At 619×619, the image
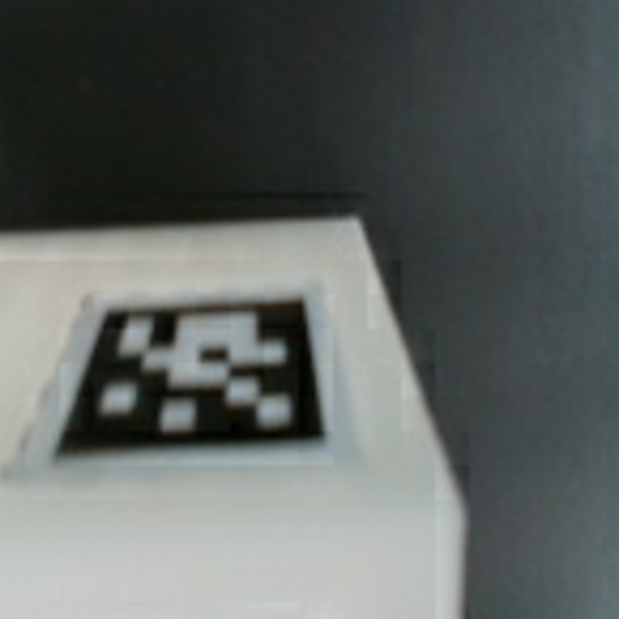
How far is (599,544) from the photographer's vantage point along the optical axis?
94mm

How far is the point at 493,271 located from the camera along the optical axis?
0.09 m

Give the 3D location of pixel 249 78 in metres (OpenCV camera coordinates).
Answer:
(-0.007, -0.016, 0.080)

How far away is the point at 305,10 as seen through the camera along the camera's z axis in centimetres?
7.9

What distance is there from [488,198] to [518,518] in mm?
26

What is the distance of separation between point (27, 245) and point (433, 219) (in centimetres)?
5.0

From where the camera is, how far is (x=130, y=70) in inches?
3.10

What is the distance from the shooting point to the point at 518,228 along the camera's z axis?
0.09m

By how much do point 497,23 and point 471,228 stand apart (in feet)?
0.05

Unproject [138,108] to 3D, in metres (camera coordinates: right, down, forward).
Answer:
(-0.020, -0.014, 0.080)

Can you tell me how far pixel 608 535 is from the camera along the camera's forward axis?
0.09m

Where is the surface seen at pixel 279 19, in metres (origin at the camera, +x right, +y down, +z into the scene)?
(-0.004, -0.019, 0.079)

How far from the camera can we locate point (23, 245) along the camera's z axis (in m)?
0.08

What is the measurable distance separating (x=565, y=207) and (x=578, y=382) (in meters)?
0.01

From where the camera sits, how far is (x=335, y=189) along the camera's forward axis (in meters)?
0.08

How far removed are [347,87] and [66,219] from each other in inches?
1.41

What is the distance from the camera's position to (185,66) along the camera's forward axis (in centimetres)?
7.9

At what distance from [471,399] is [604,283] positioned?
1.8 centimetres
